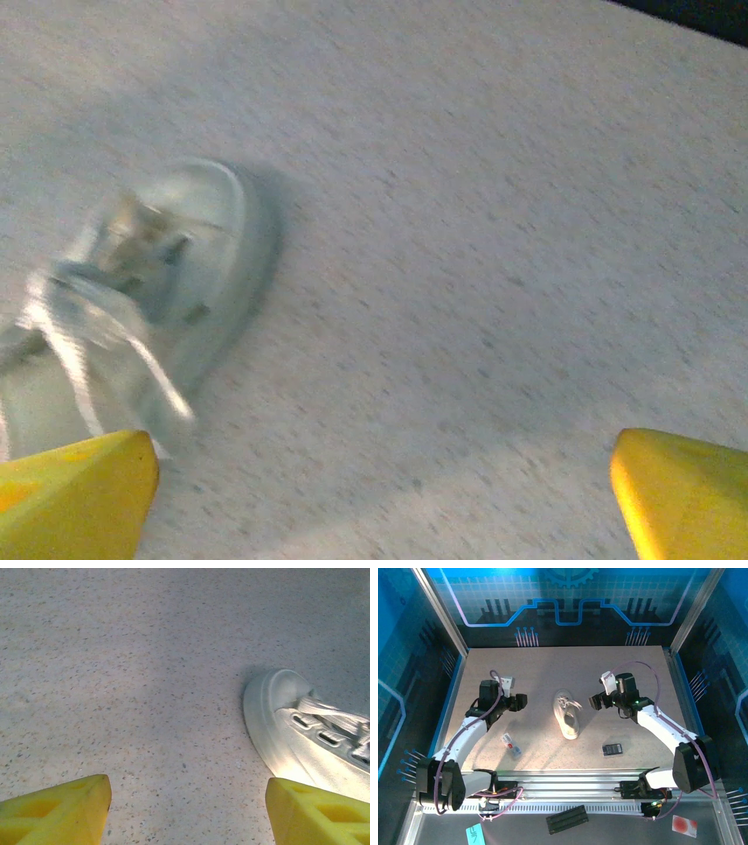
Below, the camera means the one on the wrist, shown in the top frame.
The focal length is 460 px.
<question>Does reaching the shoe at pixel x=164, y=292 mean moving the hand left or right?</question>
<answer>Going by the photo, left.</answer>
